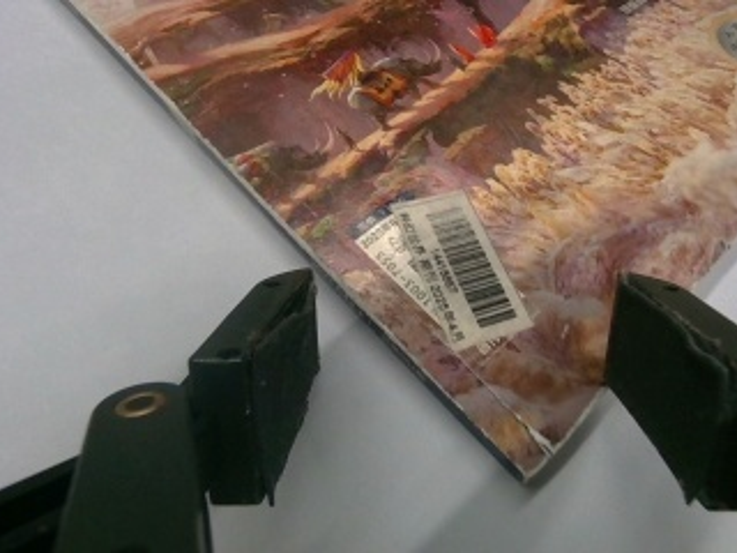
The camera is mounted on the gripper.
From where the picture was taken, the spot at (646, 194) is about 0.124 m away.
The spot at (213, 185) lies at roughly 0.132 m from the camera.
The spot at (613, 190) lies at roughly 0.125 m from the camera.
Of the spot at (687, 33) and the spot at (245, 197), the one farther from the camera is the spot at (687, 33).
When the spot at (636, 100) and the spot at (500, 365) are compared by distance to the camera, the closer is the spot at (500, 365).
